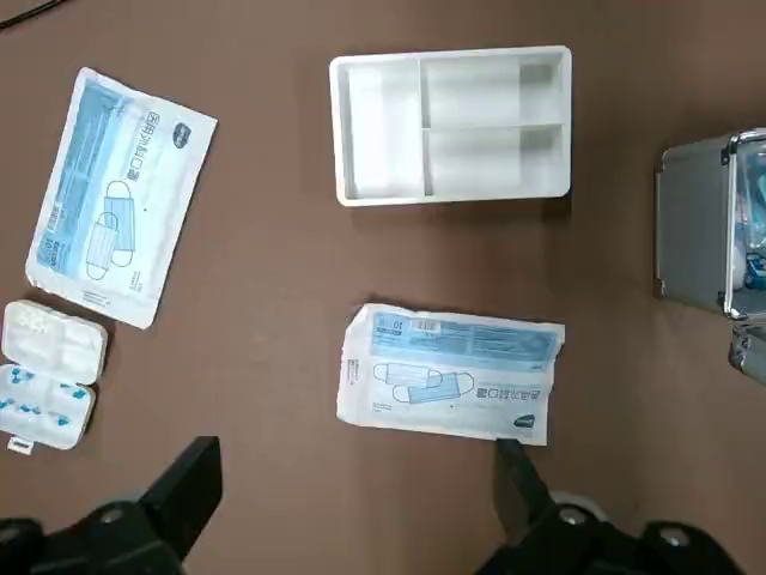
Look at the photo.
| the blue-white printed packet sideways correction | Right 7.4 cm. |
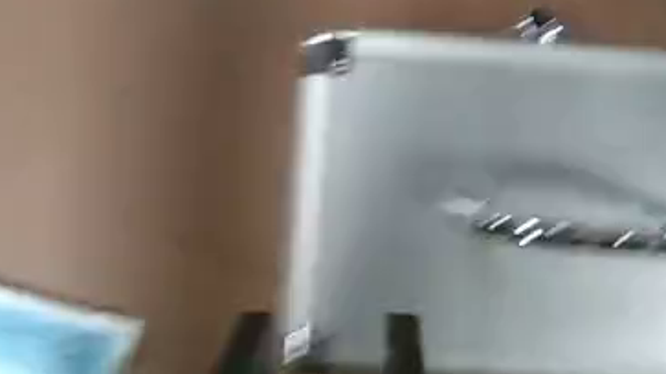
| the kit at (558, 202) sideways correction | Right 9.9 cm. |
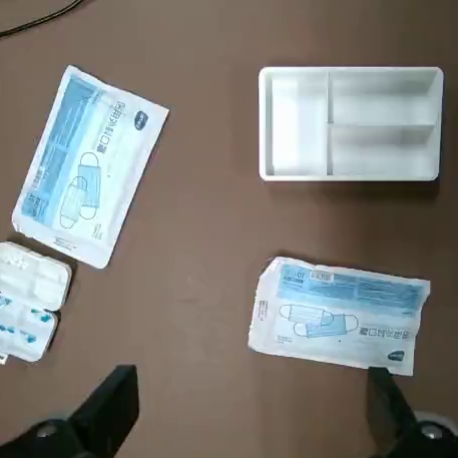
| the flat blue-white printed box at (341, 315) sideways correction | Right 9.5 cm. |
